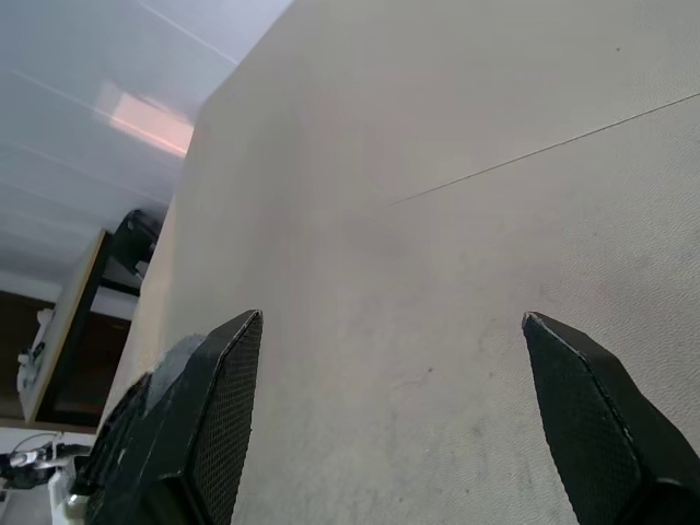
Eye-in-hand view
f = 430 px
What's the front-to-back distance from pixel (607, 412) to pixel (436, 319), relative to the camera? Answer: ~0.131 m
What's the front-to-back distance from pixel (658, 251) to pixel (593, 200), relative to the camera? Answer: ~0.023 m
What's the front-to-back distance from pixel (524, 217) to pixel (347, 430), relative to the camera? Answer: ~0.039 m
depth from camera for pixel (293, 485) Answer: ~0.241 m
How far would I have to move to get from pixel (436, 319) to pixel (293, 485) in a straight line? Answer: ~0.128 m
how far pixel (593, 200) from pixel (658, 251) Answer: ~0.031 m
